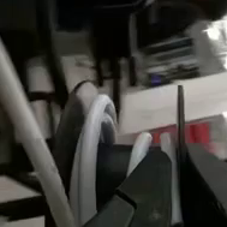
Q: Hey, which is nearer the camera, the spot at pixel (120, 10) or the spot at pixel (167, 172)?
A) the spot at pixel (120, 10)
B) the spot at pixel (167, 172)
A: B)
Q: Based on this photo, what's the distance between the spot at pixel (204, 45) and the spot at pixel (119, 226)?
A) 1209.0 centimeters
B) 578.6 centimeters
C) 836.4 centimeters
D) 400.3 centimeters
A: B)
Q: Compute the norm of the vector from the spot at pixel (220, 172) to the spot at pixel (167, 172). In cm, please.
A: 1.1 centimeters
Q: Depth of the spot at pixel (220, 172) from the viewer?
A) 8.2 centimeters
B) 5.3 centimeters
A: A)
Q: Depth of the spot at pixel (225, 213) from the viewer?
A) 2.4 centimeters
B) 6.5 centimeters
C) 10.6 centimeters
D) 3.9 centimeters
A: B)
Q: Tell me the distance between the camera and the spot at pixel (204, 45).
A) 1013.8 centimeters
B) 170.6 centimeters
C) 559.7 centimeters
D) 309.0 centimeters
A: C)
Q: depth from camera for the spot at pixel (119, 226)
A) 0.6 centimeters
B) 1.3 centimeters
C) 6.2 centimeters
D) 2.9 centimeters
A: C)
